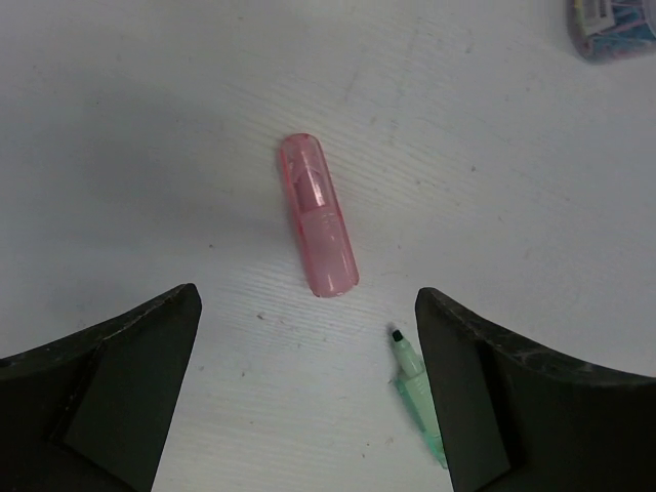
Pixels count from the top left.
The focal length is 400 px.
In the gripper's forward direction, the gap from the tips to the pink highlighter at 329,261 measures 45 millimetres.
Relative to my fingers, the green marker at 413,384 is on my right.
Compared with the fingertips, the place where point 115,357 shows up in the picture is lower.
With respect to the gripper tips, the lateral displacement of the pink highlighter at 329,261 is 10 millimetres to the right.
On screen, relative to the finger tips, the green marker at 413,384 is lower.
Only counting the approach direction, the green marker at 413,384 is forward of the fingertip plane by 9 millimetres.
